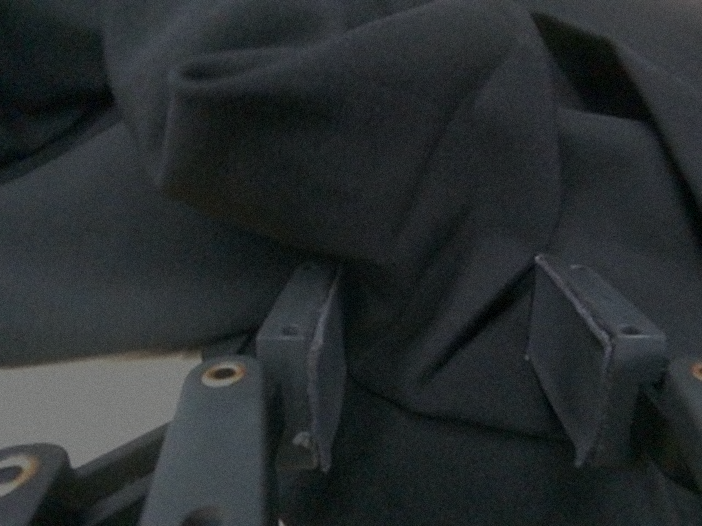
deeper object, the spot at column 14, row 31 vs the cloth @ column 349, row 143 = the spot at column 14, row 31
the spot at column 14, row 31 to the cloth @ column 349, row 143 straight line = 127 millimetres
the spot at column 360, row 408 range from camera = 102 millimetres
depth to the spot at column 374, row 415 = 101 millimetres
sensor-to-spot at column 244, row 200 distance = 88 millimetres
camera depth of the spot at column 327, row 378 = 80 millimetres
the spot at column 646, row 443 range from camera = 67 millimetres
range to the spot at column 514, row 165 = 104 millimetres
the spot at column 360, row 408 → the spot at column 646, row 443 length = 55 millimetres
